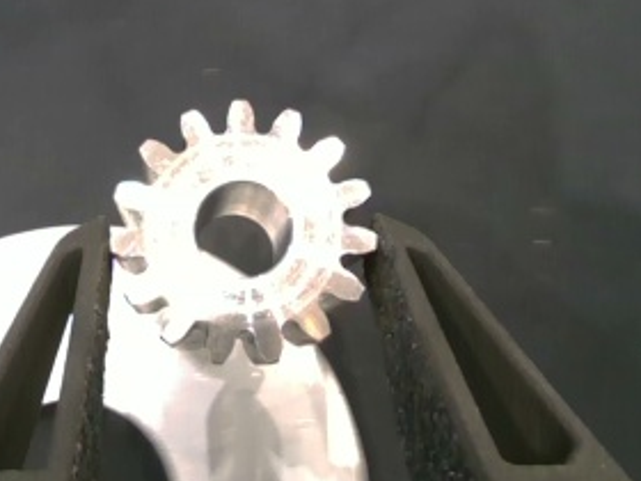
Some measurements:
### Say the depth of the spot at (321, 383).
179 mm

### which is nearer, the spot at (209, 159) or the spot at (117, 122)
the spot at (209, 159)

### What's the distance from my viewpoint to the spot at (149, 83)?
199 mm

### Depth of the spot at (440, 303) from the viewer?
107 mm

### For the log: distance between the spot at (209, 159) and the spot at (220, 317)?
24 mm

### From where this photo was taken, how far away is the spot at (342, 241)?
115 mm

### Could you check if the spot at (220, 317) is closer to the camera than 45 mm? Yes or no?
no

